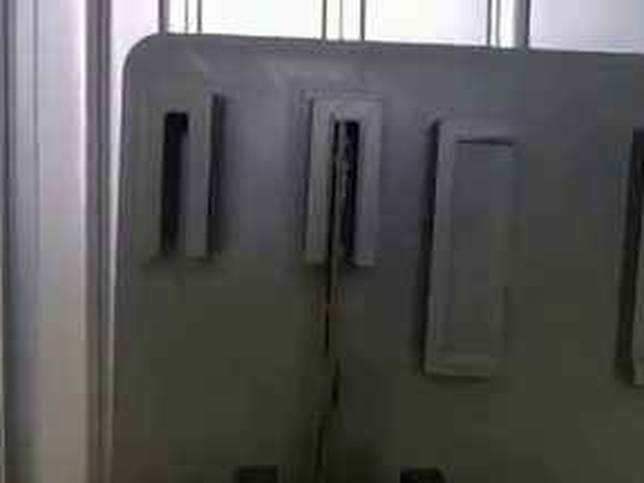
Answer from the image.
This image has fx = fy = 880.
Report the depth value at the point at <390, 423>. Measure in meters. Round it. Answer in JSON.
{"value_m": 0.21}
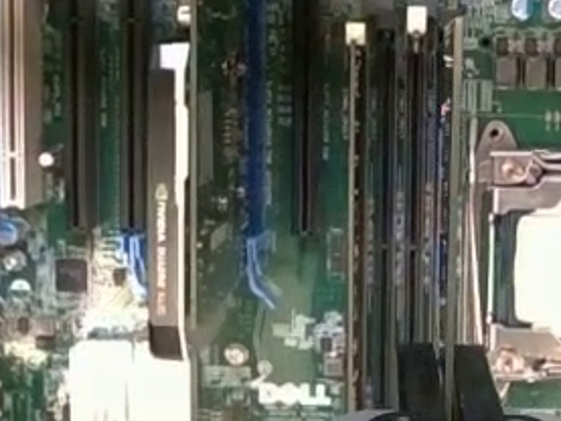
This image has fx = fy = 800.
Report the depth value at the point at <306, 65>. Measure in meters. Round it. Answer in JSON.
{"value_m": 0.28}
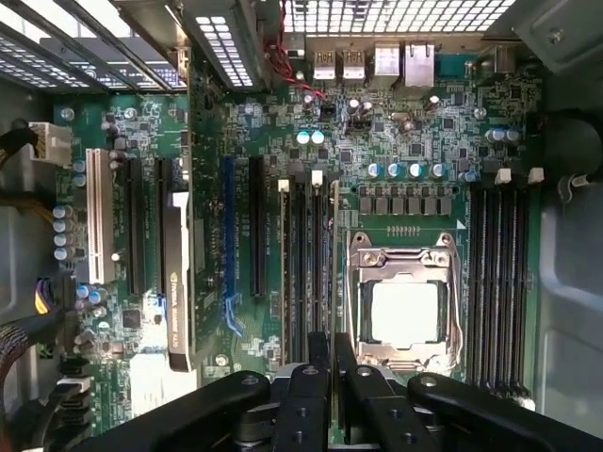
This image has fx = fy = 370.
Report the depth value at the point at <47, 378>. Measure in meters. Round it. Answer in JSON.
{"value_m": 0.24}
